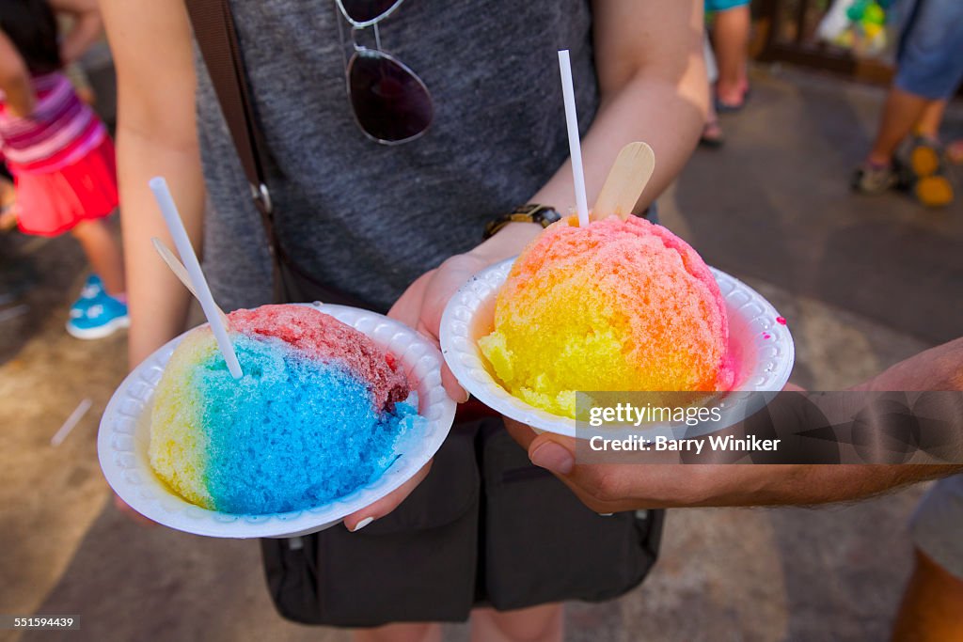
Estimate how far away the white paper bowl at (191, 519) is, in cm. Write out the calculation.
Edge pixels: (98, 463), (450, 398)
Actual span ≈ 15.9 cm
Span in pixels = √((450 − 98)² + (463 − 398)²) = 358 px
Focal length ≈ 750 px
Depth = focal length × actual span ÷ span in pixels = 750 × 15.9 ÷ 358 = 33.3 cm
